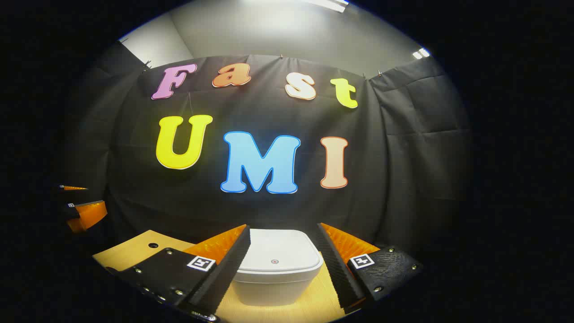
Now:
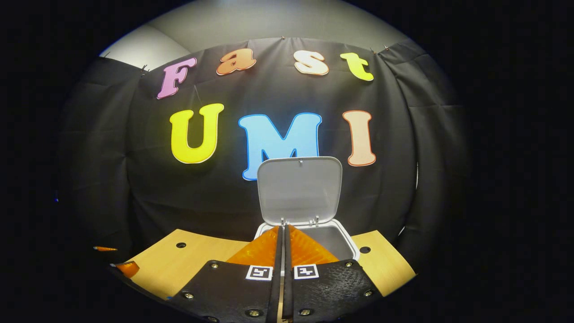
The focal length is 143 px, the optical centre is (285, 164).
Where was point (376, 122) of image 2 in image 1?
[352, 149]
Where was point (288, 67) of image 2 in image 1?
[278, 89]
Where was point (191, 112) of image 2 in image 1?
[181, 119]
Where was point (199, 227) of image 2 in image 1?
[173, 232]
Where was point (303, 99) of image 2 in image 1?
[286, 122]
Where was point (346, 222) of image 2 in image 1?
[315, 238]
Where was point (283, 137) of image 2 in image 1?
[263, 156]
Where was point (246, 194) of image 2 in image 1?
[221, 204]
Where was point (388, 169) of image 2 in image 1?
[359, 192]
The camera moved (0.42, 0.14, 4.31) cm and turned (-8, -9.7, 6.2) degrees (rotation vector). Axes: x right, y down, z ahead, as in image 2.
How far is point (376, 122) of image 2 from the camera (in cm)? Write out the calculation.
In image 1: (352, 149)
Lens distortion: too large to triangulate
Estimated depth: about 59.2 cm
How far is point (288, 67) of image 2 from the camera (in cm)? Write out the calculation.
In image 1: (278, 89)
Lens distortion: too large to triangulate
Estimated depth: about 54.5 cm
